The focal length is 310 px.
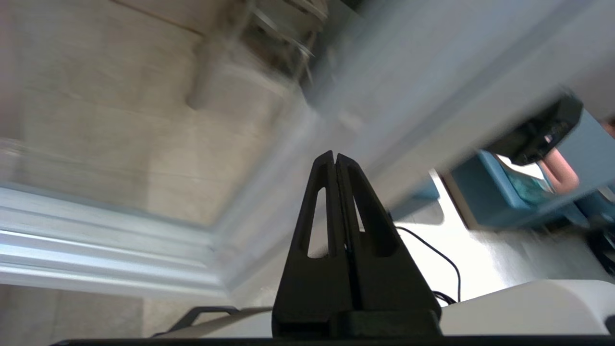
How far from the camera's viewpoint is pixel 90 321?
0.953 metres

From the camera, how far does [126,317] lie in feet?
3.315

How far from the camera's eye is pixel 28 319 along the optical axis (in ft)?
2.881

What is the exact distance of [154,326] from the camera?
41.11 inches

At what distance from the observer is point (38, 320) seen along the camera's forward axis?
889mm
